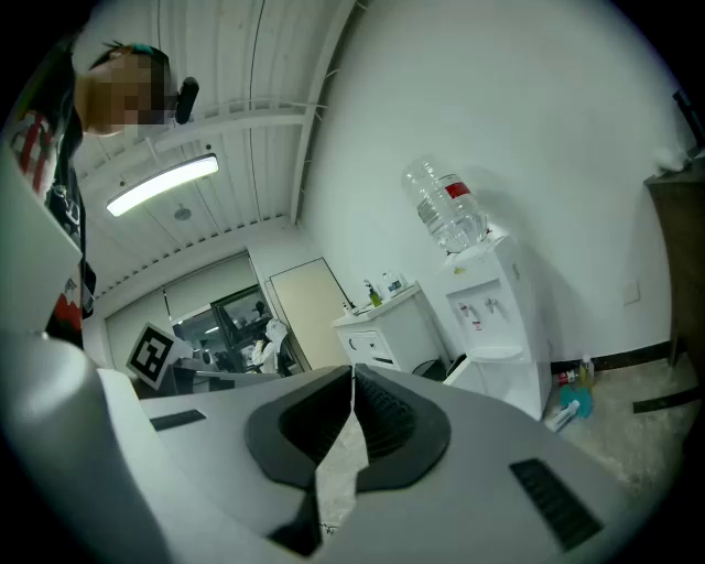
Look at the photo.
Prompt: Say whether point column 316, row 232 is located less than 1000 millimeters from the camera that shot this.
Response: no

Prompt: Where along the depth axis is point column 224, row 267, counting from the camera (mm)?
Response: Maybe 2656 millimeters.

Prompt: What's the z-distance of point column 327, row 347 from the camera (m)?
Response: Around 2.186 meters.

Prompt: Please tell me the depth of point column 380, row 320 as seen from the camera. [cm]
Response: It's 107.6 centimeters away.

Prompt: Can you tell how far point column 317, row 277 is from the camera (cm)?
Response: 259.1 centimeters.

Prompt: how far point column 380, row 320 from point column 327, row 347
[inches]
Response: They're about 55.0 inches apart.

